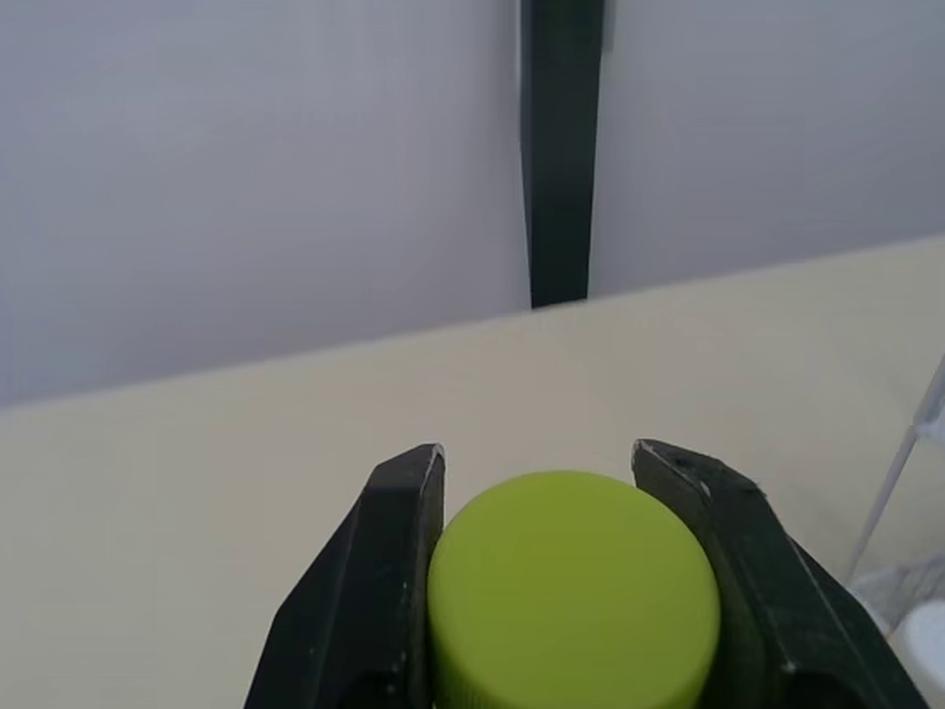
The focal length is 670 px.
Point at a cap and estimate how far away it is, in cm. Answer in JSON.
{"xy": [576, 608], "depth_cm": 6.7}
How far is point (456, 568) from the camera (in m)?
0.071
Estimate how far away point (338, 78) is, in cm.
56.8
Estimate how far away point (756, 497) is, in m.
0.075
